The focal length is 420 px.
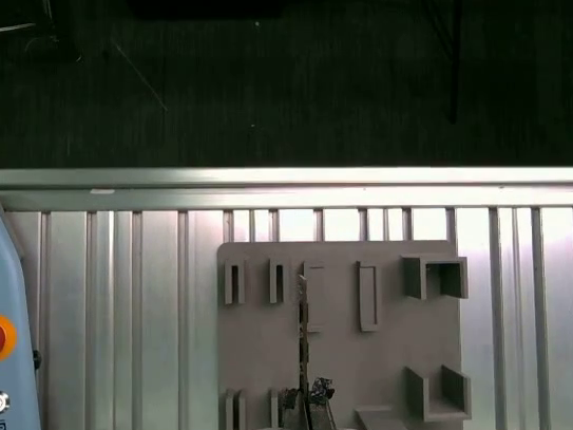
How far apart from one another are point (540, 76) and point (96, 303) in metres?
1.35

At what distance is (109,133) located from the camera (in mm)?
1149

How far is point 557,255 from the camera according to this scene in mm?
376

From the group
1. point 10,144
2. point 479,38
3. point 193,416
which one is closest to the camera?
point 193,416

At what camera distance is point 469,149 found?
46.97 inches

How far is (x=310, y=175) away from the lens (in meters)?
0.37

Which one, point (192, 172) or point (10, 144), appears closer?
point (192, 172)

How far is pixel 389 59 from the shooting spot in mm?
1207

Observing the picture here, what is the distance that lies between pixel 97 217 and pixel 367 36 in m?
1.07

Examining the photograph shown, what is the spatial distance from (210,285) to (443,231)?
0.21 m

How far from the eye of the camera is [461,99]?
3.962 ft

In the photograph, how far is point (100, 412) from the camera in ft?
1.12

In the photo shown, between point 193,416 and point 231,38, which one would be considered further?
point 231,38

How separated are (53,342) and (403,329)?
0.30m

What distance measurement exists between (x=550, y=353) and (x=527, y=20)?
1218 mm

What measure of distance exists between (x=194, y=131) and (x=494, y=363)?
3.205 feet

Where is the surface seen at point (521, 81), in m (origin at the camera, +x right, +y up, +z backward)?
(0.682, 0.385, -1.227)

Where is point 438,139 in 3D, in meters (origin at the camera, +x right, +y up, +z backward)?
(0.428, 0.211, -1.191)

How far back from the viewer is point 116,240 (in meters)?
0.36

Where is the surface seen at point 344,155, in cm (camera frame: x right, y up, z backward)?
(16.1, 16.3, -117.2)

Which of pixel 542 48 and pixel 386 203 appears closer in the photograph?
pixel 386 203

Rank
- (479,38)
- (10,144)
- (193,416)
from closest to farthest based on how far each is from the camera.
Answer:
(193,416) → (10,144) → (479,38)

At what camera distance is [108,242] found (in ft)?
1.16
